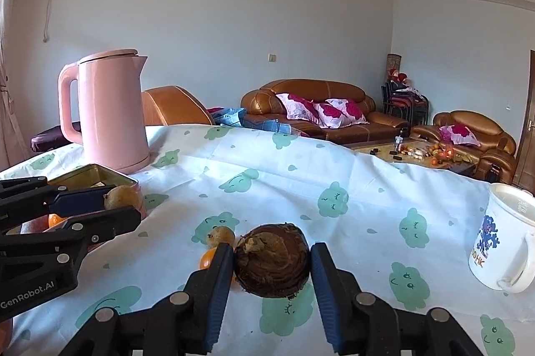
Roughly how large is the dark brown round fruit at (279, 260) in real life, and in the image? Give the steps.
Real span ≈ 3.3 cm
Edge pixels: (235, 260), (309, 260)
Span in pixels = 309 − 235 = 74 px
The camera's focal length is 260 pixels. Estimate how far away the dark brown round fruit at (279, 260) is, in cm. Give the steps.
Distance from the camera = focal length × real span / span in pixels = 260 × 3.3 / 74 = 11.6 cm
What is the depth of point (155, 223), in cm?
28.4
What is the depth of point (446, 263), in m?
0.232
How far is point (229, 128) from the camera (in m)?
0.479
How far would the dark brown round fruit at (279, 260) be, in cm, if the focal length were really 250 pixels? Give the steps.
Distance from the camera = focal length × real span / span in pixels = 250 × 3.3 / 74 = 11.1 cm
